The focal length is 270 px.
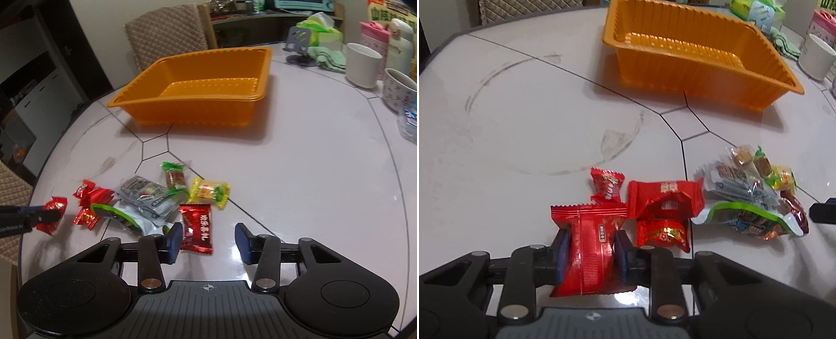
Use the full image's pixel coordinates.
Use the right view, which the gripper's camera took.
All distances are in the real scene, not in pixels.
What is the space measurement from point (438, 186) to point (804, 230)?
1.249 feet

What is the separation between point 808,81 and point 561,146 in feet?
1.81

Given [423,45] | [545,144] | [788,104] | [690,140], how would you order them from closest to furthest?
[545,144] → [690,140] → [788,104] → [423,45]

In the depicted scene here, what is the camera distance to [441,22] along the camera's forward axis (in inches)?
35.45

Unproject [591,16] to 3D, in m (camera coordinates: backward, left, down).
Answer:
(-0.464, 0.063, -0.304)

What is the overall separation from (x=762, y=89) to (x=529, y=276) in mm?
348

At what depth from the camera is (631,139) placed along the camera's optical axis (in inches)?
11.08

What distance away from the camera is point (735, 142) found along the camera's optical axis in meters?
0.31

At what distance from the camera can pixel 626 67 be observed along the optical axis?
0.31 m

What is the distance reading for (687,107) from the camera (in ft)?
1.08

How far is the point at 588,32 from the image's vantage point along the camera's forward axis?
41.7 cm

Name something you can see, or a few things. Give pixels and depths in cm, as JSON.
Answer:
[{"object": "long red foil snack packet", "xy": [590, 248], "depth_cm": 13.7}, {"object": "ribbed orange plastic tray", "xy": [692, 62], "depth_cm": 27.6}]

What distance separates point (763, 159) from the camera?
0.842 ft

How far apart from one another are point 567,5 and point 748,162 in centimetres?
103.3

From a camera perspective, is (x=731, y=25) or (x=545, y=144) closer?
(x=545, y=144)

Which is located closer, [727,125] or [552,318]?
[552,318]

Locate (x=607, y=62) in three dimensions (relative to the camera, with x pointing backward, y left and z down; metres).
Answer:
(-0.364, 0.026, -0.155)

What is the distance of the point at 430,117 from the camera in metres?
0.26
